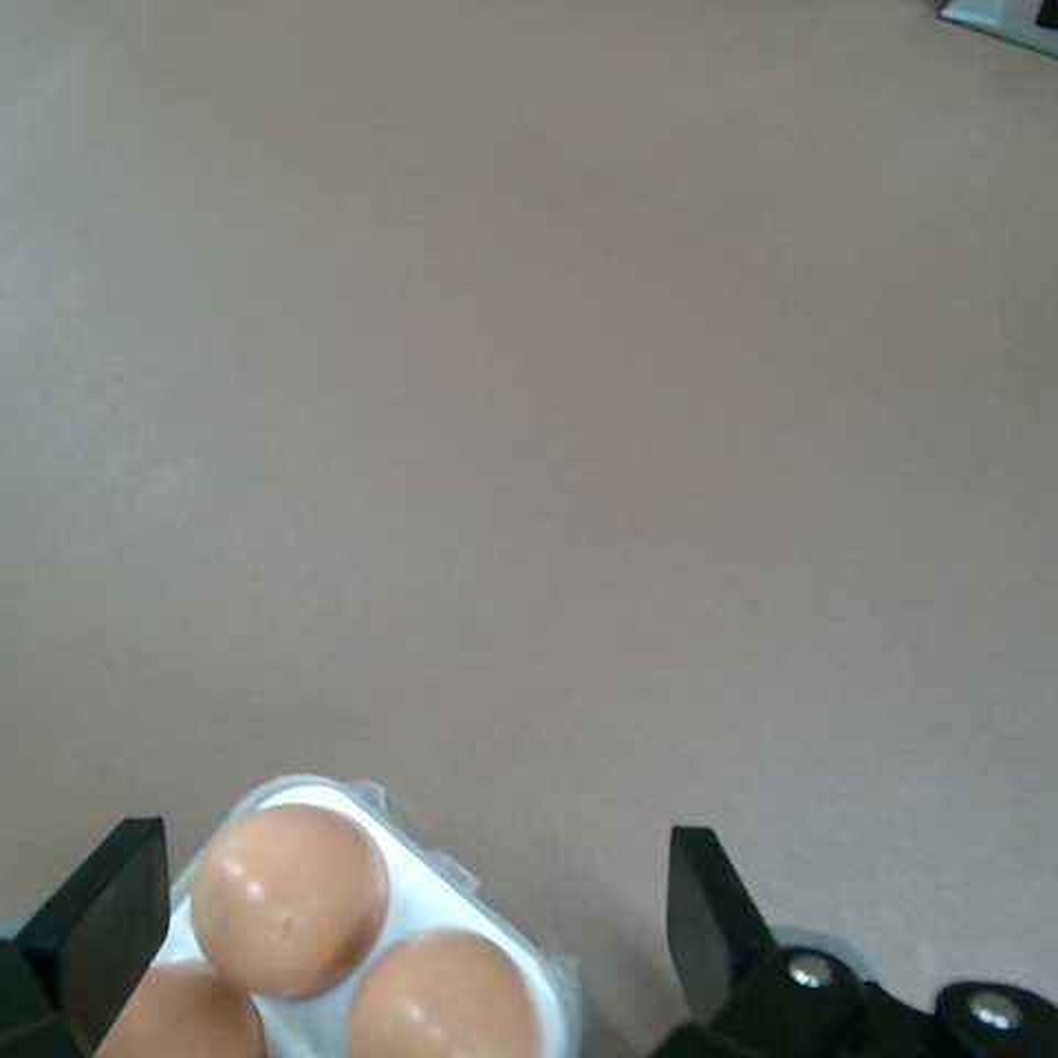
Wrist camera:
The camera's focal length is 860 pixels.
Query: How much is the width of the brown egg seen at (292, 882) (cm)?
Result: 4.4 cm
